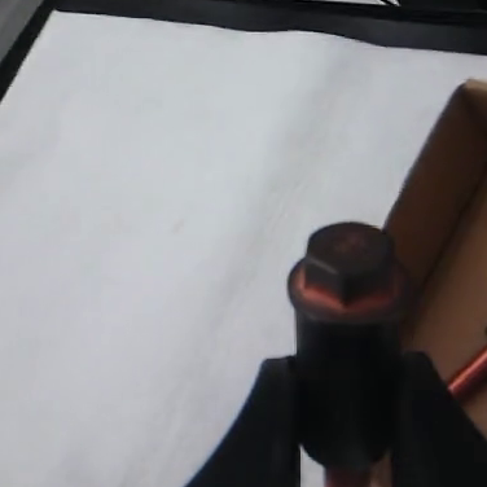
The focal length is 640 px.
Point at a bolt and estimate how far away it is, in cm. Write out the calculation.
Pixel: (350, 257)
Endpoints: (303, 263), (394, 263)
Apparent span = 394 − 303 = 91 px
Physical span ≈ 1.4 cm
Depth = focal length × physical span / apparent span = 640 × 1.4 / 91 = 9.8 cm
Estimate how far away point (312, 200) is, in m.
0.35
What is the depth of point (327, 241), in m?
0.10
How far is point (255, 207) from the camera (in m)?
0.37
